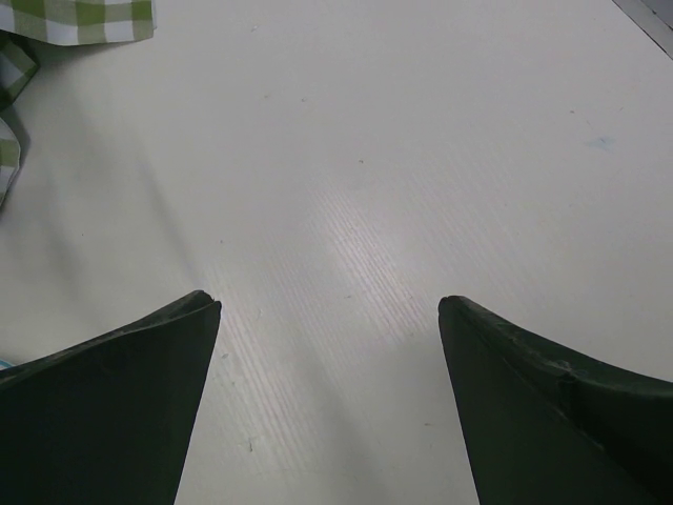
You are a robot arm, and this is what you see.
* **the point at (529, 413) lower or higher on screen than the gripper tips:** lower
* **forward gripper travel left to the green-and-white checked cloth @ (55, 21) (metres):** 0.315
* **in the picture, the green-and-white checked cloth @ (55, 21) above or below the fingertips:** above
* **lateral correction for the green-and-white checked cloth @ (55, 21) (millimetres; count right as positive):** -250
